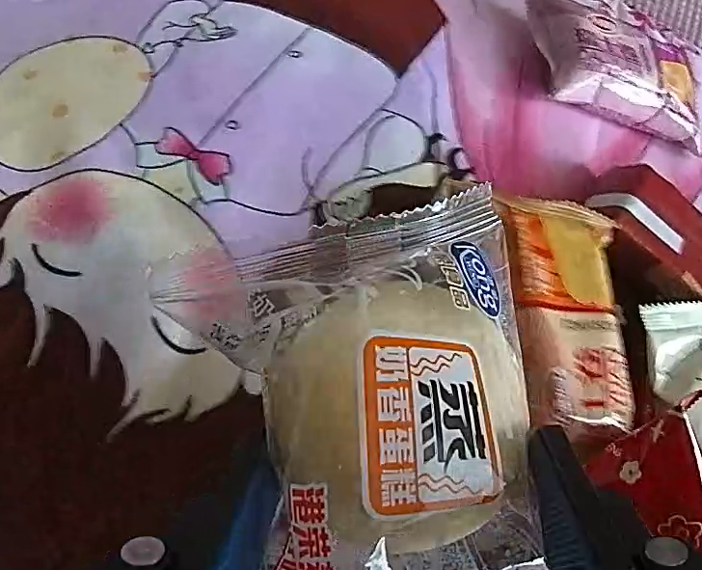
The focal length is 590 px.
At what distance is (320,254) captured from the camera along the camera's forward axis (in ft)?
0.379

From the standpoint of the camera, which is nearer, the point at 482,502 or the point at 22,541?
the point at 482,502

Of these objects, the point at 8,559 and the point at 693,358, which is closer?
the point at 8,559

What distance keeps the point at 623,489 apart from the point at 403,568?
7.4 centimetres

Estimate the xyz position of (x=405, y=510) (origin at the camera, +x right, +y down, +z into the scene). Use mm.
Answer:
(8, 35, 88)

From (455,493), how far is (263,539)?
33 mm

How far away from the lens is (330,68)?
21.6cm

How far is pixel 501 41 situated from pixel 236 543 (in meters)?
0.245

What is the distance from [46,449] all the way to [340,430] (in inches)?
4.06

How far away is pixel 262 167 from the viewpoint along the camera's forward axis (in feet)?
0.635

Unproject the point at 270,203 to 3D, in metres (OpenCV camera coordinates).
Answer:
(-0.026, -0.027, 0.191)

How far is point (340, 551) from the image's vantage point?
87 millimetres

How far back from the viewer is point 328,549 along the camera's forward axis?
8.7 centimetres

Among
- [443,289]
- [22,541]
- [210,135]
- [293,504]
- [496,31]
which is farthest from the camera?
[496,31]

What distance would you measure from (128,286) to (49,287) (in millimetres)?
25

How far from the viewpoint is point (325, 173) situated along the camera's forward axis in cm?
20.0

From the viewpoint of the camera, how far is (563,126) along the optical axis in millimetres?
244

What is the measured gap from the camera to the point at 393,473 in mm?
89

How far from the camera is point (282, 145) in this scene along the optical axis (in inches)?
7.81

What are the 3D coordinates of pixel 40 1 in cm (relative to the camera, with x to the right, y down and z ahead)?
(-13.0, -11.6, 20.0)

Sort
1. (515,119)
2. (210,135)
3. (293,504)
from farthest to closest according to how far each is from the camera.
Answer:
(515,119)
(210,135)
(293,504)

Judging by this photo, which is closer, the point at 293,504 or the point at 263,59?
the point at 293,504

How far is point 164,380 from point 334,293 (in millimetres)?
84
